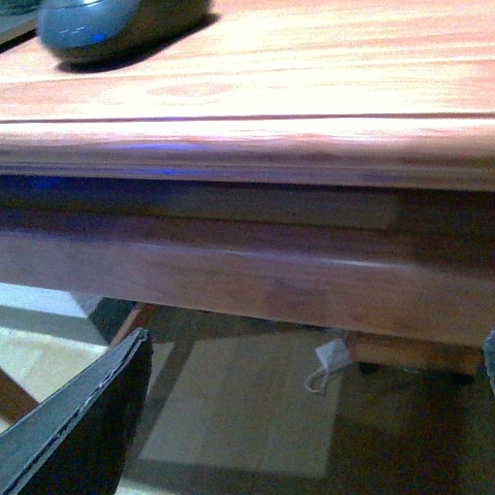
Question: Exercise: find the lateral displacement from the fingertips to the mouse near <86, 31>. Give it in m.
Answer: left: 0.106 metres

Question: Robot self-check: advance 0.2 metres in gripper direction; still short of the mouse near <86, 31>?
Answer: nope

